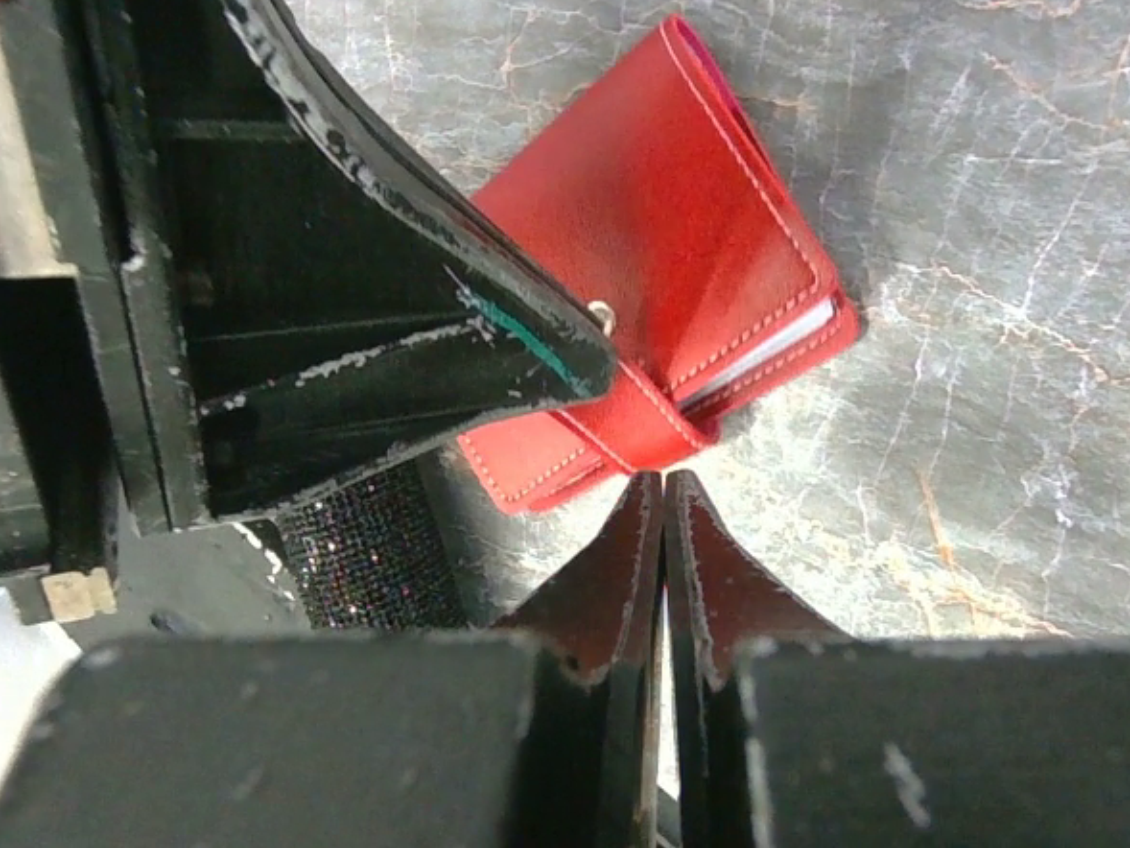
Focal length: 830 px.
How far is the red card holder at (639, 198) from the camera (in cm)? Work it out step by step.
True size ≈ 7.8 cm
Edge pixels: (526, 147), (700, 447)
Size in the image = √((700 - 526)² + (447 - 147)²) = 347 px
Distance = focal length · true size / size in the image = 830 · 7.8 / 347 = 18.7 cm
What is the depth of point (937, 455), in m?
0.179
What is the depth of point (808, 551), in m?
0.197
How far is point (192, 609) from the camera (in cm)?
30.8
